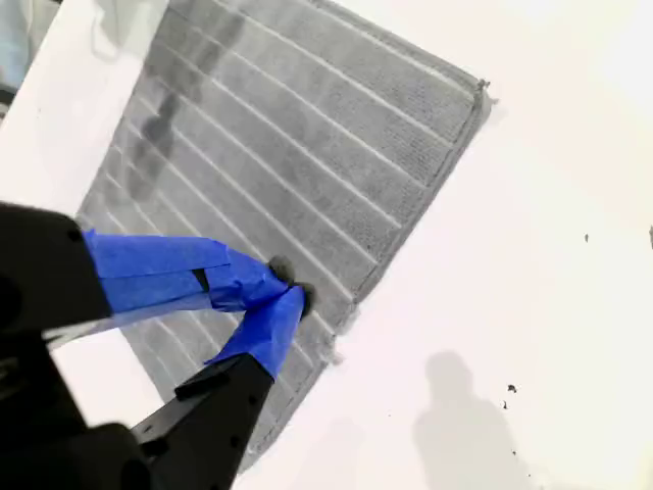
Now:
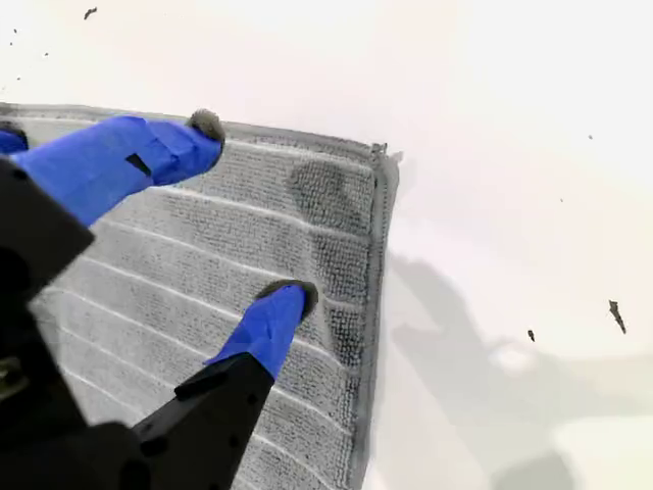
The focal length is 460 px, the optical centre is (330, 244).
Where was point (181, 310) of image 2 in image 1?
[318, 179]
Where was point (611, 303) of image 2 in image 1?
out of view
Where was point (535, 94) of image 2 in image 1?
out of view
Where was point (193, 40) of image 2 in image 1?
out of view
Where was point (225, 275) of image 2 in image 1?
[370, 162]
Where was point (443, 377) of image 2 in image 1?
[512, 282]
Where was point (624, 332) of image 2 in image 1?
out of view
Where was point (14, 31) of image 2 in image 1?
out of view
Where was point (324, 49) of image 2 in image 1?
[527, 23]
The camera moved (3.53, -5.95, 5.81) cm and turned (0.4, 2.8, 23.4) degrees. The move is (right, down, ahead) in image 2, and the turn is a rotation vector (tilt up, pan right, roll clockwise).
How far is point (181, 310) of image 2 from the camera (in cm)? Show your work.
Match in image 1: (318, 179)
Lens distortion: small
Without the rotation = (318, 179) rotated by (-0.4, -2.8, -23.4) degrees = (272, 197)
Shift in y = 197 - 310 = -113 px
Pixels from centre = 197 - 244 = -47 px
Depth = (focal length * move down - pixels from centre * move ahead) / shift = (460 * (-5.95) - (-47) * 5.81) / (-113) = (-2737 - (-273.07)) / (-113) = -2463.93 / (-113) = 21.8 cm
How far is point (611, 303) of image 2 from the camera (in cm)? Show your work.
Match in image 1: out of view, so can't triangulate
Depth ~ 12.8 cm
